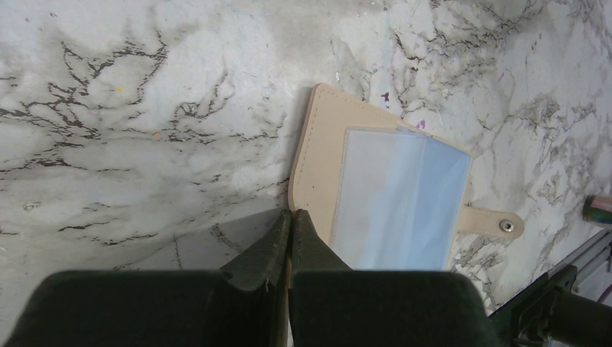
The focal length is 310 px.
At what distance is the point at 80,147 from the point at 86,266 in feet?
0.135

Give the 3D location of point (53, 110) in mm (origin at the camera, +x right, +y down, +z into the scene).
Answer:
(-80, -21, 97)

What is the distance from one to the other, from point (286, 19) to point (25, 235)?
4.94 inches

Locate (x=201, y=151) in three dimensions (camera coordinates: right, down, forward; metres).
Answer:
(-0.043, -0.010, 0.125)

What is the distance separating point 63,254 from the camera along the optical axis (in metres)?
0.103

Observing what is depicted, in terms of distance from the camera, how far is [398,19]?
180mm

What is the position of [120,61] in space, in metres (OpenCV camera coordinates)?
(-0.064, -0.039, 0.105)

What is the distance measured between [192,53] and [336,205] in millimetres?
98

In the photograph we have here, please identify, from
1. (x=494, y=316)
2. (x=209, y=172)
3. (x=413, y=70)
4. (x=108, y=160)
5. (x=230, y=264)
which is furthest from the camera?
(x=494, y=316)

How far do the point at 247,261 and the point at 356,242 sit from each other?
0.105 meters

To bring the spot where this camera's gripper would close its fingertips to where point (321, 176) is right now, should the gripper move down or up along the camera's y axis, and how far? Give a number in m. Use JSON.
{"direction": "up", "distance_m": 0.019}

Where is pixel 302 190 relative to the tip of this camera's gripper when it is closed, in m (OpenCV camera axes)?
(0.004, -0.012, 0.003)

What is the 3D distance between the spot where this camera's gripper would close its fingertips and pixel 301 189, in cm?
1.3

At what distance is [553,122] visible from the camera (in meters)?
0.345

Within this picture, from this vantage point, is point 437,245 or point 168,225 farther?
point 437,245

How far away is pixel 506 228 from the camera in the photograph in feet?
0.902

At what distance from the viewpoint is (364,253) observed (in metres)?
0.184

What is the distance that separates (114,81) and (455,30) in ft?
0.693

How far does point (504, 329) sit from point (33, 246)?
0.413 m

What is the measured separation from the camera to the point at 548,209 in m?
0.374

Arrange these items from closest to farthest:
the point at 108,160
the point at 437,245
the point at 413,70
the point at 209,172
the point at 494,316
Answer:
1. the point at 108,160
2. the point at 209,172
3. the point at 413,70
4. the point at 437,245
5. the point at 494,316

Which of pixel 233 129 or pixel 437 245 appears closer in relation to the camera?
pixel 233 129

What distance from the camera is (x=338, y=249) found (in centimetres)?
17.2

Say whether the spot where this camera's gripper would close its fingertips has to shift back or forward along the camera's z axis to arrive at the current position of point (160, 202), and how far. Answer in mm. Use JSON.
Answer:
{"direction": "back", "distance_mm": 30}

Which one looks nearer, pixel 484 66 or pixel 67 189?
pixel 67 189

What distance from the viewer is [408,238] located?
0.205 metres

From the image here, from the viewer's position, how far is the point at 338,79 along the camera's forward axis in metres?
0.160
